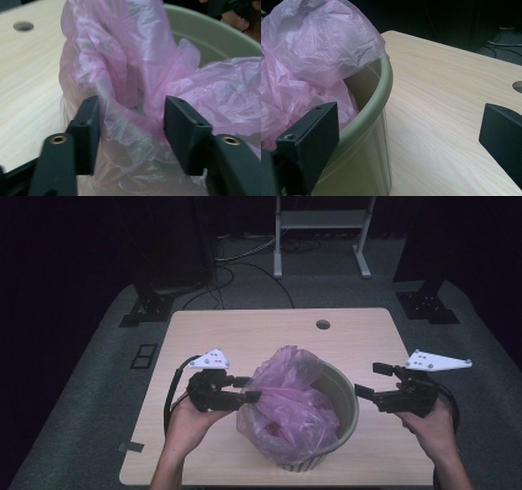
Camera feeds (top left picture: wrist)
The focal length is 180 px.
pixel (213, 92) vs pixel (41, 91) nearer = Pixel (213, 92).
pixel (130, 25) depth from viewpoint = 138 mm.
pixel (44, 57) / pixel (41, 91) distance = 103 mm.
